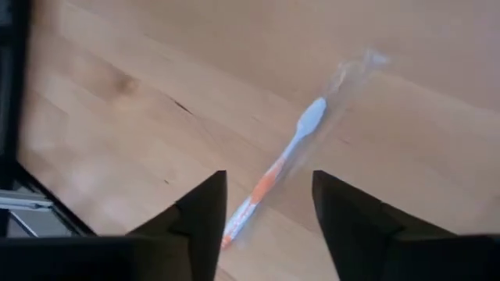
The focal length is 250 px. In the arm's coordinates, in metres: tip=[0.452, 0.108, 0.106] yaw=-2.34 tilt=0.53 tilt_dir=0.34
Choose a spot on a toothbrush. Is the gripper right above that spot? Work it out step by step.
Toothbrush: pixel (309, 120)
Where the gripper would land: (324, 146)
Offset right in the image ≈ -0.010 m
Offset up in the image ≈ 0.021 m
Image right, in the arm's axes = (cos(yaw), sin(yaw)) = (cos(-2.34), sin(-2.34)) = (-0.696, -0.718)
Image up, in the arm's axes = (-sin(yaw), cos(yaw)) = (0.718, -0.696)
Move = offset right × image right + offset up × image up = -0.010 × (-0.696, -0.718) + 0.021 × (0.718, -0.696) = (0.022, -0.007) m
Goal = tip + move = (0.452, 0.108) + (0.022, -0.007) = (0.474, 0.101) m
Length of the move = √(0.022² + (-0.007)²) = 0.023 m
Lined up (within 0.02 m)? 0.023 ≥ 0.02, so no
